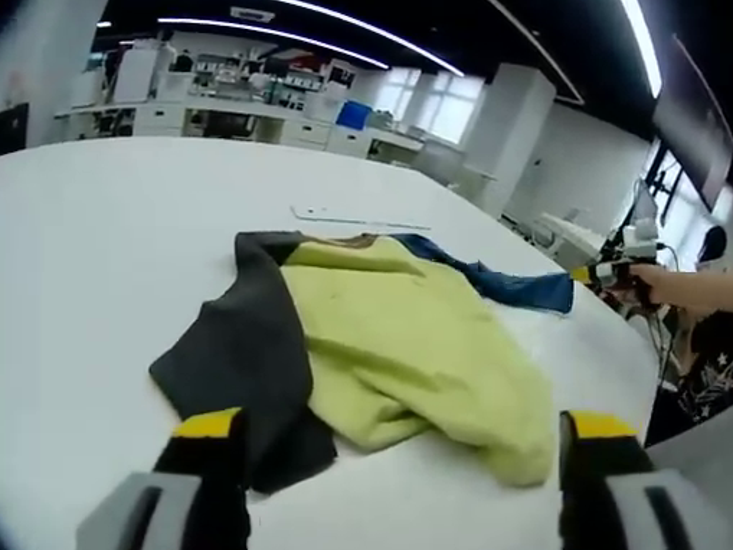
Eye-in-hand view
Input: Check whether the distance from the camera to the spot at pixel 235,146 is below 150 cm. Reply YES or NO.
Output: YES
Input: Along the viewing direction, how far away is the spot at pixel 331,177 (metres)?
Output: 0.771 m
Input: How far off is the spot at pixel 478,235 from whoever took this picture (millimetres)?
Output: 747 mm
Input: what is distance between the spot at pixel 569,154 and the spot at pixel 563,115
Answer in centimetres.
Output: 80.7 cm
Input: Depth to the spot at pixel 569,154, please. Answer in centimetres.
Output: 414.2 cm
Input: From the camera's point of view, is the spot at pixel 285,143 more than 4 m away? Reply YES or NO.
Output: NO
